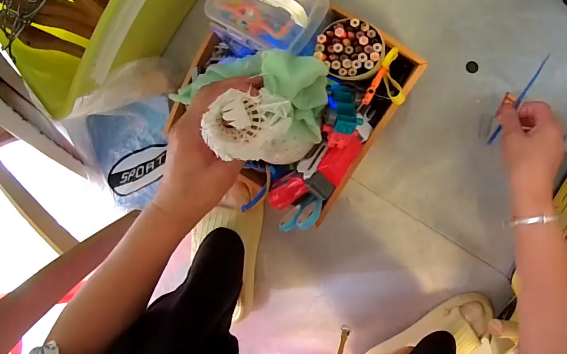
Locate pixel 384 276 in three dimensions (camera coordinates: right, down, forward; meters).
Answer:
(0.149, 0.151, 0.496)

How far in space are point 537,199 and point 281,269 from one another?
15.20 inches

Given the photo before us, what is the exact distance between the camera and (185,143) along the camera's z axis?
272 millimetres

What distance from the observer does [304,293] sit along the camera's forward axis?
21.27 inches

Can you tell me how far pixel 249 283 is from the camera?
1.711ft

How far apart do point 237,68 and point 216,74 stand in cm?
2.5

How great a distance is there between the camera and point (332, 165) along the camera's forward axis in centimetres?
33.4

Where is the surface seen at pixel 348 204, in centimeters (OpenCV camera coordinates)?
(8.9, 3.8, 47.3)

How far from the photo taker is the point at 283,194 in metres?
0.38

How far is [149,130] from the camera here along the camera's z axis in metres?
0.46

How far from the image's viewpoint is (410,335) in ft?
1.62

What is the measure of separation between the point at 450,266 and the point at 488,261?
2.39 inches

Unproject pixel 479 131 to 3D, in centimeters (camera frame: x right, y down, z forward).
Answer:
(24.9, -6.3, 40.0)

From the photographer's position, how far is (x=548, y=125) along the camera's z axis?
0.28 meters

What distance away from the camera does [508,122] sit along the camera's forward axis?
0.31 meters
